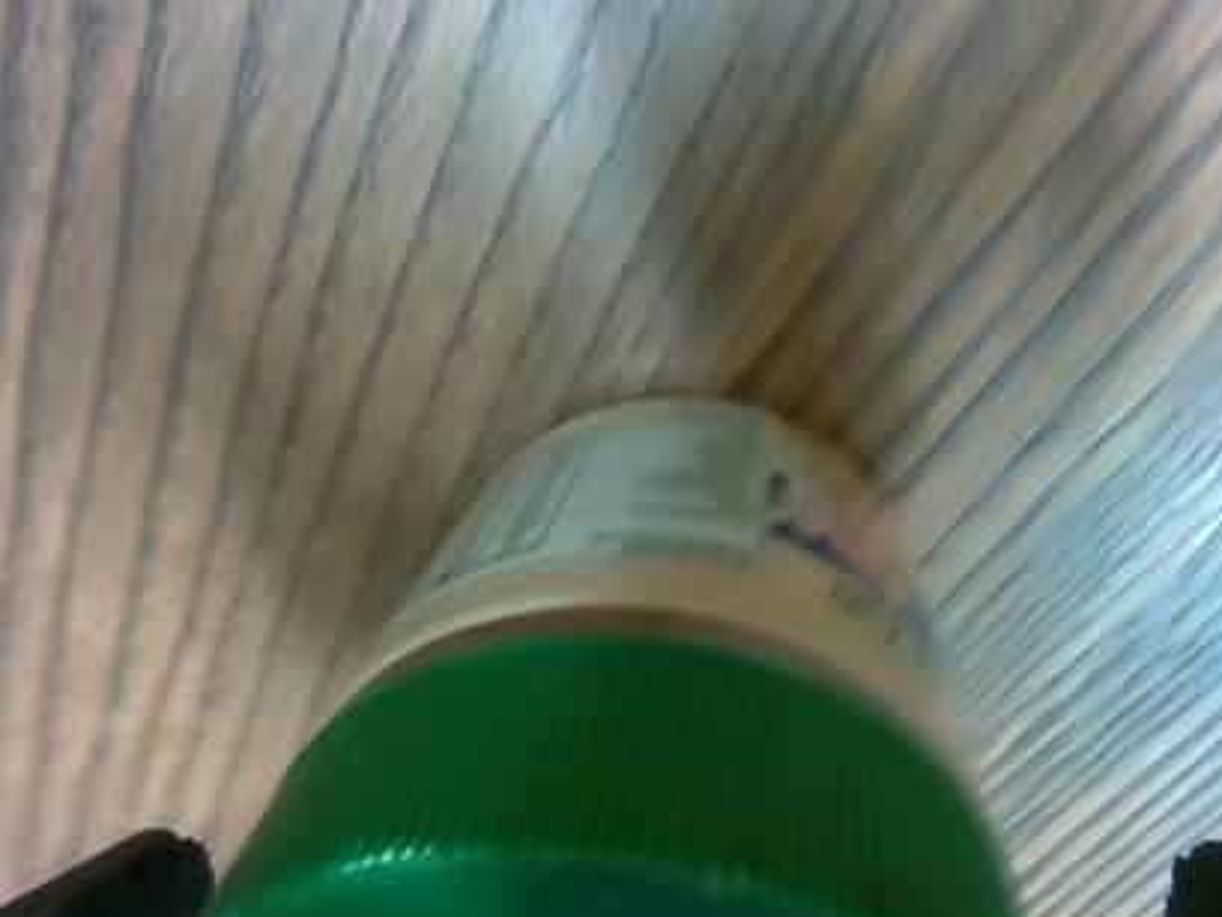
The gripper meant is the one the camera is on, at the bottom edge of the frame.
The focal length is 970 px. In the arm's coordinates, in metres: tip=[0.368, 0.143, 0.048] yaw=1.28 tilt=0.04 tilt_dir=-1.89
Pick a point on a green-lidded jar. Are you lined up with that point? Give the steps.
Green-lidded jar: pixel (619, 855)
Going straight down, the gripper lands at: (725, 619)
Error right in the picture ≈ -0.003 m
Error up in the picture ≈ 0.032 m (measured in the arm's xy plane; from this camera angle, the point appears below the landing spot)
Picture right, in the arm's axes = (cos(yaw), sin(yaw)) = (cos(1.28), sin(1.28)) = (0.287, 0.958)
Picture up, in the arm's axes = (-sin(yaw), cos(yaw)) = (-0.958, 0.287)
Move = error right × picture right + error up × picture up = -0.003 × (0.287, 0.958) + 0.032 × (-0.958, 0.287) = (-0.032, 0.006) m
Target = tip + move = (0.368, 0.143) + (-0.032, 0.006) = (0.336, 0.149) m
Distance to move = √((-0.032)² + 0.006²) = 0.033 m
Lined up (within 0.02 m)? 0.033 ≥ 0.02, so no
